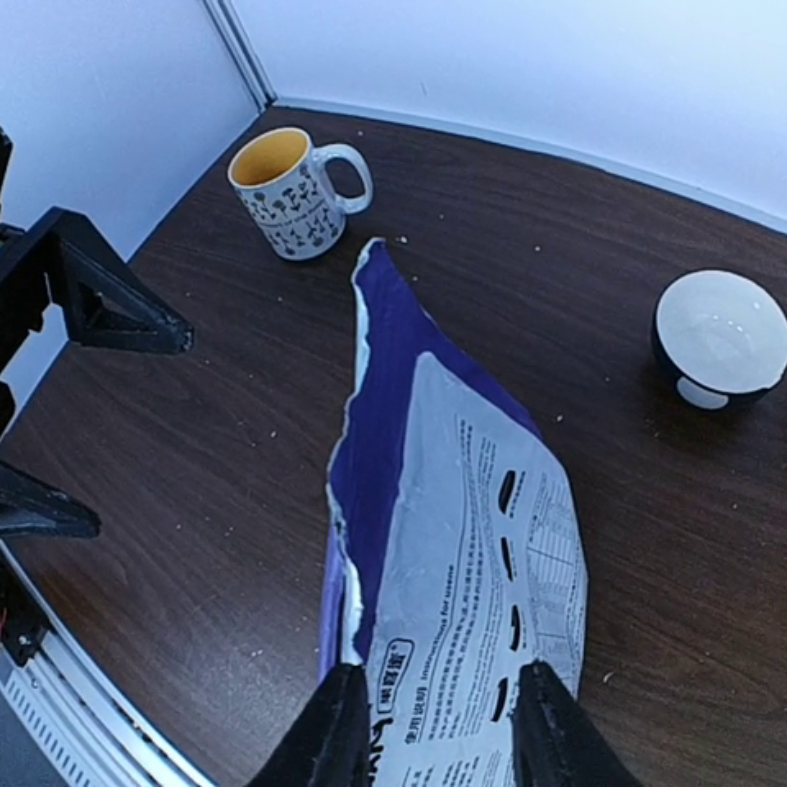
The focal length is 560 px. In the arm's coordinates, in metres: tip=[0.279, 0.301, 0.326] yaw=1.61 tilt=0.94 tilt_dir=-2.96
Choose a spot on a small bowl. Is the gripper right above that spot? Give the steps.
Small bowl: pixel (720, 328)
Where the gripper would land: (492, 679)
Error right in the picture ~ 0.190 m
Error up in the picture ~ 0.251 m
Picture right, in the arm's axes = (cos(yaw), sin(yaw)) = (cos(1.61), sin(1.61)) = (-0.039, 0.999)
Picture up, in the arm's axes = (-sin(yaw), cos(yaw)) = (-0.999, -0.039)
Move = error right * picture right + error up * picture up = 0.190 * (-0.039, 0.999) + 0.251 * (-0.999, -0.039) = (-0.258, 0.180) m
Goal = tip + move = (0.279, 0.301) + (-0.258, 0.180) = (0.021, 0.481) m
Length of the move = sqrt((-0.258)**2 + 0.180**2) = 0.315 m
Lined up (within 0.02 m)? 0.315 >= 0.02, so no
